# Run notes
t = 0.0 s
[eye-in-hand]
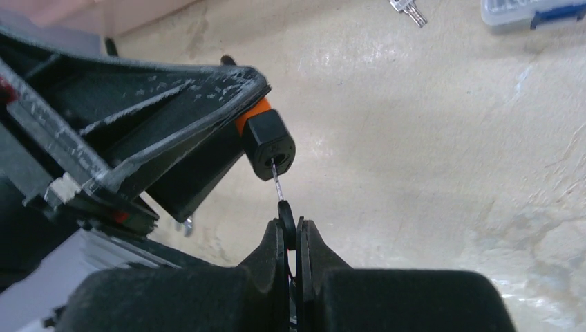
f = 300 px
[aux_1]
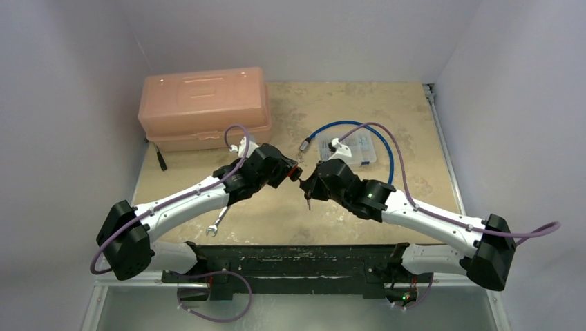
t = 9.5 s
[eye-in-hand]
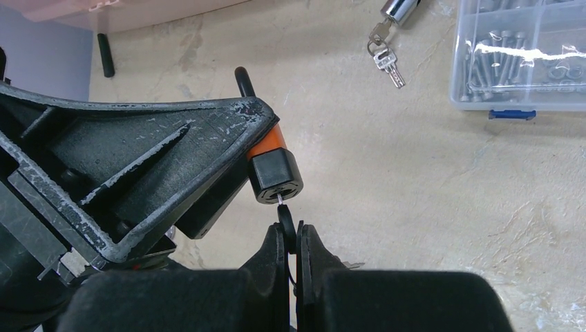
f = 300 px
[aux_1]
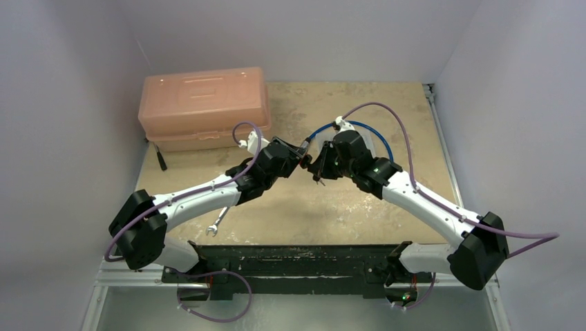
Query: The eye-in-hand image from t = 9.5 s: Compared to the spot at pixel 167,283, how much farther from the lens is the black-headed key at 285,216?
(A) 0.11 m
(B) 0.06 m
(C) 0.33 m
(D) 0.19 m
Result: A
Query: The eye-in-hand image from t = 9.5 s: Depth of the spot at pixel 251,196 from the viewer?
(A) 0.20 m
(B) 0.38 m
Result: B
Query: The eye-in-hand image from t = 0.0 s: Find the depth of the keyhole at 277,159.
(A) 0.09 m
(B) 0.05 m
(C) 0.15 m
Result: C
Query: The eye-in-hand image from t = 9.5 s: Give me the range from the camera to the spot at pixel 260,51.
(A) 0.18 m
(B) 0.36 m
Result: B
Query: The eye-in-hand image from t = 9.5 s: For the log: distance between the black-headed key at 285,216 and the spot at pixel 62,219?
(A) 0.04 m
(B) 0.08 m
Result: B
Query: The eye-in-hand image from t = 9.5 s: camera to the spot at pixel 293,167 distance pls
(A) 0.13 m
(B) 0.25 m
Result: A
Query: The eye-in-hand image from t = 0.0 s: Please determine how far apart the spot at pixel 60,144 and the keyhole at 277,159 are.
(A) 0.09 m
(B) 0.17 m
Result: A
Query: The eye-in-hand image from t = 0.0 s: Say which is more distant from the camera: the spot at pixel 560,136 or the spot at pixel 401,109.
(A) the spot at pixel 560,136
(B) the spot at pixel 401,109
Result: B
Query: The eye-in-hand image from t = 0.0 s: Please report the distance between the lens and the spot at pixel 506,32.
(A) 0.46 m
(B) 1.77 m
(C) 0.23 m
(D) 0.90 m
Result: C
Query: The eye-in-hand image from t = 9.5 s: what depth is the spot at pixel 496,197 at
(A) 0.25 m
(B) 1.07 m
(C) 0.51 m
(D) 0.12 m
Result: A
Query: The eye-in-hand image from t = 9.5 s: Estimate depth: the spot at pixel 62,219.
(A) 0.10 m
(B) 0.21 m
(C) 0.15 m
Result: A
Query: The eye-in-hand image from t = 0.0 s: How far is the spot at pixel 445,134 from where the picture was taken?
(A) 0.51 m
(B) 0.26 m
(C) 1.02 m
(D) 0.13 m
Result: B
